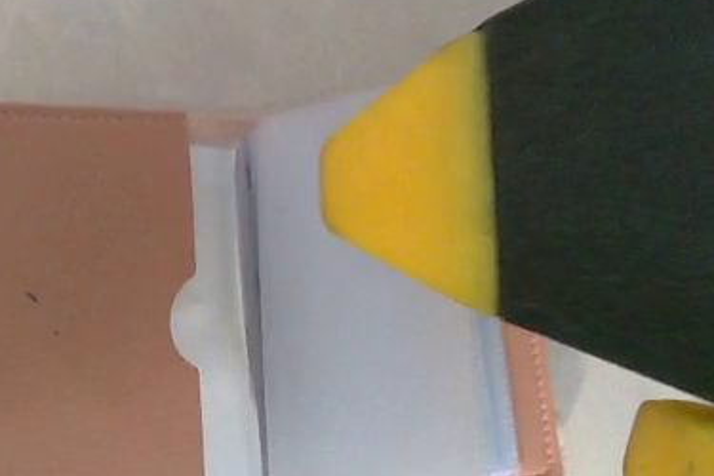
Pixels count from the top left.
the card holder seen at <75, 440> horizontal side vs hand: Left
jaw tips to the card holder seen at <75, 440> forward along the tool axis: 2.1 inches
